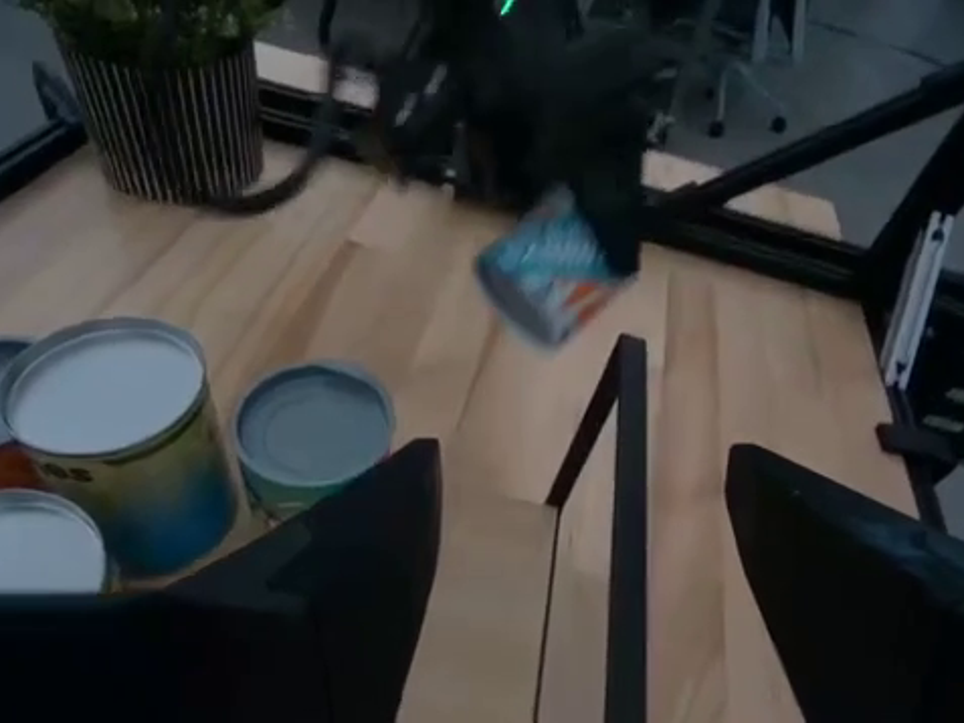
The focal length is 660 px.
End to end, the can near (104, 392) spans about 4.4 inches.
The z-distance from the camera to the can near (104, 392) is 9.6 inches.
